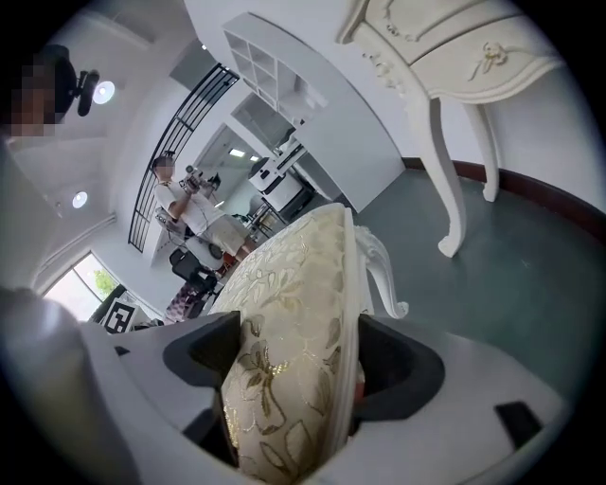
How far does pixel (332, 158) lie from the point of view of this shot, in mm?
The camera is 815 mm from pixel (332, 158).
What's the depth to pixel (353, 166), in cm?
That's 82.4 cm.
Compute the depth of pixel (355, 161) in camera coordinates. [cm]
Maybe 81.3 cm.
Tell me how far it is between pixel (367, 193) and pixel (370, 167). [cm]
Somewhere around 17.7 cm.
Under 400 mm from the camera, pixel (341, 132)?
no
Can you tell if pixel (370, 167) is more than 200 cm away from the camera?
no
